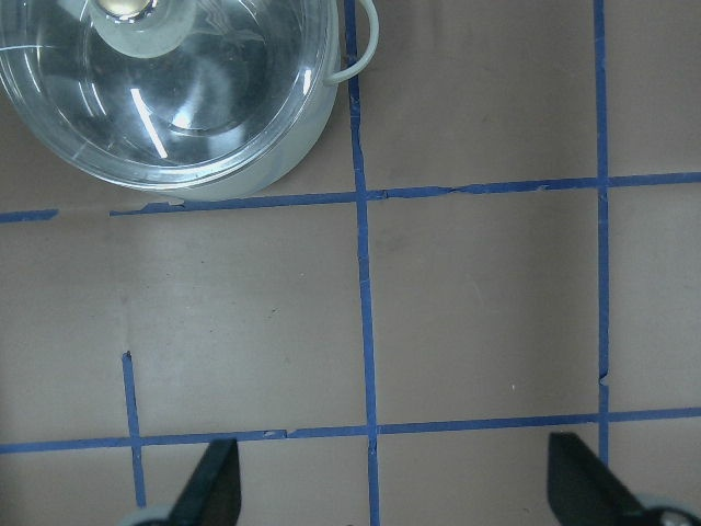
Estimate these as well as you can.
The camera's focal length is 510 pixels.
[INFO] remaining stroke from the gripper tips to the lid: 0.303 m
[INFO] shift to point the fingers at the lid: left by 0.187 m, up by 0.180 m
